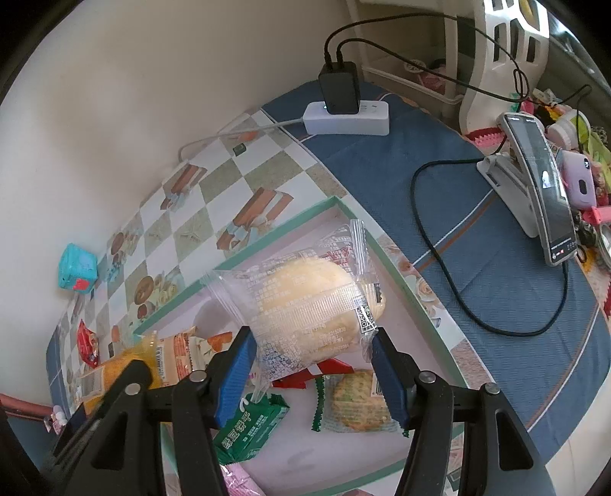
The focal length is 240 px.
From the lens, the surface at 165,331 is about 245 millimeters away.
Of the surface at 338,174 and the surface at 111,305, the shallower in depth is the surface at 338,174.
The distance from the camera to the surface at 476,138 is 226 millimeters.
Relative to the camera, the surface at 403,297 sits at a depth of 185 millimeters.
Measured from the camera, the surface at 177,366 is 187 millimeters away.
